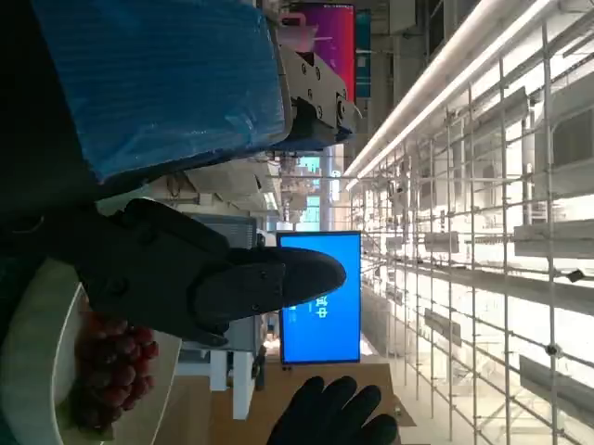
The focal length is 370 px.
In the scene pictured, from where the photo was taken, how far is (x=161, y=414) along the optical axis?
385mm

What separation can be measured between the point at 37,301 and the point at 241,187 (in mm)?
2883

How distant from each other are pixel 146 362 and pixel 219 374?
105.7cm

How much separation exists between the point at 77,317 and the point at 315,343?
125.6 centimetres

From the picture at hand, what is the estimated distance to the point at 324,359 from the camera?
146.7 centimetres

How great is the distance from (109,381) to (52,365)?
0.366 ft

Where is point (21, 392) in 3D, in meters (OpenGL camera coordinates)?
(-0.155, -0.095, -0.204)

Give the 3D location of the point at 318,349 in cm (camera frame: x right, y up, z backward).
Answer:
(9.3, -50.6, -146.9)

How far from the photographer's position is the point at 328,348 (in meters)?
1.473

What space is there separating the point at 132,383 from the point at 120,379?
0.060ft

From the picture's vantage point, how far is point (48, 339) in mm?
207

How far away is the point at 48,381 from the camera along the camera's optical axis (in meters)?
0.204

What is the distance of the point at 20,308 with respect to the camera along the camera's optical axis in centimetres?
22.8

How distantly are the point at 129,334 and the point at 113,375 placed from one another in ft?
0.118

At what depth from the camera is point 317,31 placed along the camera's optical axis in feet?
5.622

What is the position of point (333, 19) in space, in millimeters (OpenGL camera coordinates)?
(180, 978, -1715)

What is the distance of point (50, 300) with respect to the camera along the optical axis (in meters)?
0.221

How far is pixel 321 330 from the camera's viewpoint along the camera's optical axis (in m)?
1.477
